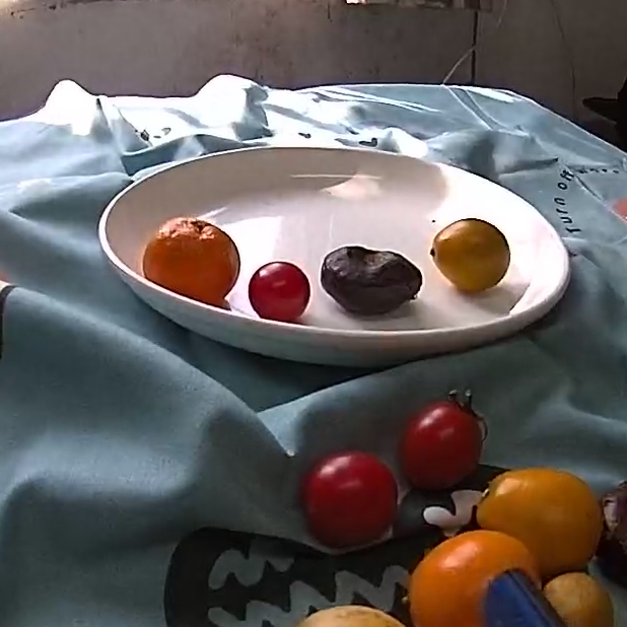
Would the dark wrinkled fruit at column 361, row 280 need a longer hook than the dark red fruit at column 350, row 490 to pull it in to the camera?
a: yes
b: no
a: yes
To touch the dark red fruit at column 350, row 490, would the camera have to travel farther than the dark wrinkled fruit at column 361, row 280 is from it?
a: no
b: yes
a: no
